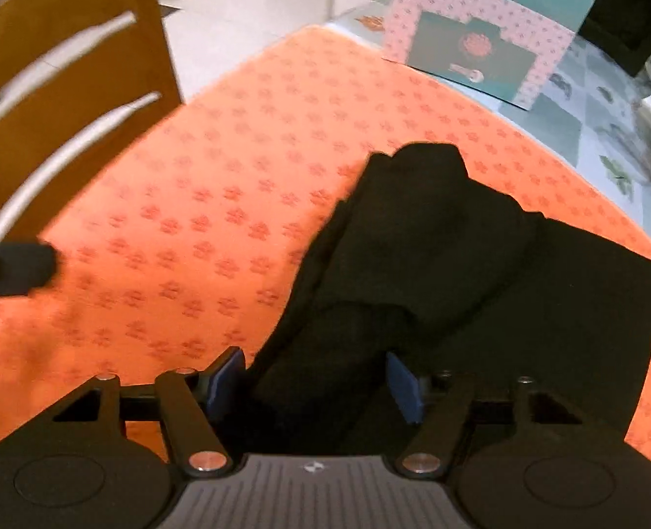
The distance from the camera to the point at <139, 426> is 6 in.
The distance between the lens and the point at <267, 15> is 68 in.
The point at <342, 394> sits 5 in from the camera.
